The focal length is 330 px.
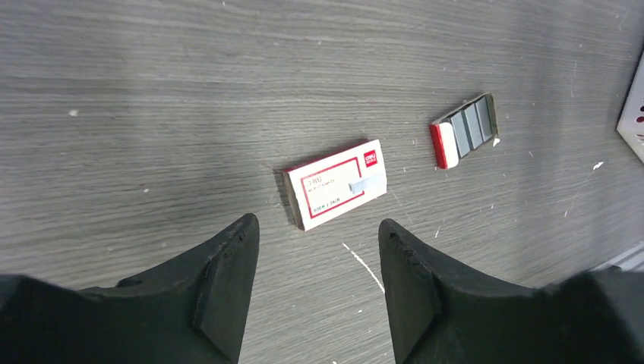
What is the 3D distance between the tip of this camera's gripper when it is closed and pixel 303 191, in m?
0.048

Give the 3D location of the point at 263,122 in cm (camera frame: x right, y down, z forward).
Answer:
(-3.3, -3.5, 18.8)

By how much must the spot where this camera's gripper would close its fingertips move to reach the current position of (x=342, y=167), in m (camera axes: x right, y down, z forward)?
(0.016, -0.028, 0.057)

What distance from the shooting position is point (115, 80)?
150 mm

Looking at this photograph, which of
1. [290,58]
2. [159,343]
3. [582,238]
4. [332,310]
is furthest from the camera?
[582,238]

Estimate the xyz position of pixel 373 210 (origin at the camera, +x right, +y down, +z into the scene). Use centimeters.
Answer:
(3.8, 1.9, 24.1)

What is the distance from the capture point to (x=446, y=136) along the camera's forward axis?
0.250 metres

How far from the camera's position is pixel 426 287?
0.259 feet

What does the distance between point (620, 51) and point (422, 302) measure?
1.678 ft

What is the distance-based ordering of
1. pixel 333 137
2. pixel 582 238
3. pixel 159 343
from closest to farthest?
pixel 159 343 < pixel 333 137 < pixel 582 238

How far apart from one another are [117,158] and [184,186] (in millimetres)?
33

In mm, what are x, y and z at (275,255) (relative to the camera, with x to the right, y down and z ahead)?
(-29, 45, 206)

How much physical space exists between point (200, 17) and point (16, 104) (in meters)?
0.088

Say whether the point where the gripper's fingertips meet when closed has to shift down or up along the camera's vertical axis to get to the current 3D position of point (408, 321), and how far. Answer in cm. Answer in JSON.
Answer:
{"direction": "down", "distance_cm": 2.3}

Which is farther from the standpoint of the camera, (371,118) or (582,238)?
(582,238)

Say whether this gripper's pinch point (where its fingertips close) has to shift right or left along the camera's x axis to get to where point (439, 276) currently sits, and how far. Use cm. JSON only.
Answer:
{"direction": "right", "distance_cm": 3.1}

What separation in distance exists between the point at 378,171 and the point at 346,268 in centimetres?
7.4

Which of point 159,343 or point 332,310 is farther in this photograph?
point 332,310

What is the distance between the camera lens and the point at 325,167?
7.86 inches

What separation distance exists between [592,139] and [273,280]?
1.425 feet

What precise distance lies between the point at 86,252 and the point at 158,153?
0.058m

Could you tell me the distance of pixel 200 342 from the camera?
0.078 metres

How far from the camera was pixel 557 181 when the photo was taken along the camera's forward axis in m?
0.376

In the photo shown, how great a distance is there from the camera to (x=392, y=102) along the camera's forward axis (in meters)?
0.233

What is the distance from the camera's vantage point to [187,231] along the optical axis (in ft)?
0.579

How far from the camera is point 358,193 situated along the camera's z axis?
215 mm

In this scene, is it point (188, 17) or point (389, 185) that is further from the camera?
point (389, 185)
